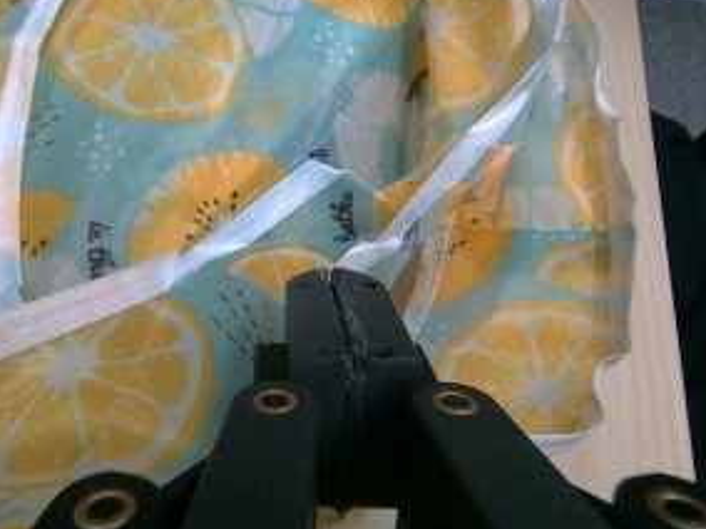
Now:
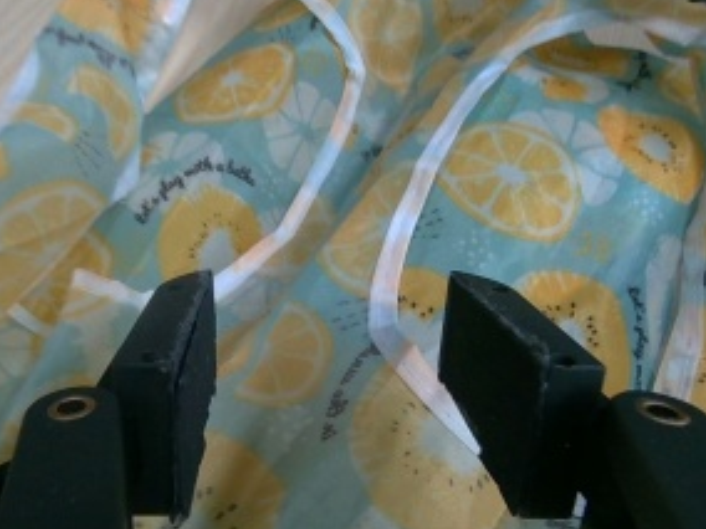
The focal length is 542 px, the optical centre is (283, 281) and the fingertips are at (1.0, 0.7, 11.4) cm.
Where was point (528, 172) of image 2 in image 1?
[175, 31]
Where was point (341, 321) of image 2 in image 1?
out of view
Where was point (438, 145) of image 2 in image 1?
[44, 9]
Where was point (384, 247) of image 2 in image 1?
out of view
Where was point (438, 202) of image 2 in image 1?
[53, 93]
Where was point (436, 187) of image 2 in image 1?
[45, 71]
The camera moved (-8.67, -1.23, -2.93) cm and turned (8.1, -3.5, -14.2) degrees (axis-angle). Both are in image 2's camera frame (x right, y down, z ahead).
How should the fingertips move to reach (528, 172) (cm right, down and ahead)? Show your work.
In image 1: (175, 31)
Lens distortion: small
Corrected for the turn = (175, 31) rotated by (-8.1, 3.5, 14.2) degrees = (265, 106)
Parallax in x = 265 - 528 = -263 px
Pixels from centre = 265 - 283 = -18 px
Depth = (focal length * move right - pixels from centre * move ahead) / parallax = (542 * (-8.67) - (-18) * (-2.93)) / (-263) = (-4699.14 - 52.74) / (-263) = -4751.88 / (-263) = 18.1 cm
Right of the camera = (x - centre x) * depth / focal length = (528 - 283) * 18.1 / 542 = 8.2 cm
Down from the camera = (y - centre y) * depth / focal length = (172 - 281) * 18.1 / 542 = -3.6 cm
From the fingertips = (right, down, depth) - fingertips = (8.2, -3.6, 18.1) - (1.0, 0.7, 11.4) = (7.2, -4.3, 6.7) cm
If I closed now, would that point be between the fingertips? no
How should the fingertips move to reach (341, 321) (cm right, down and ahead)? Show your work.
In image 1: out of view, so can't triangulate
Estimated depth ~ 15.5 cm
Right of the camera = (x - centre x) * depth / focal length = (341 - 283) * 15.5 / 542 = 1.7 cm
Down from the camera = (y - centre y) * depth / focal length = (321 - 281) * 15.5 / 542 = 1.1 cm
From the fingertips = (right, down, depth) - fingertips = (1.7, 1.1, 15.5) - (1.0, 0.7, 11.4) = (0.7, 0.4, 4.1) cm
If I closed now, would that point be between the fingertips? no
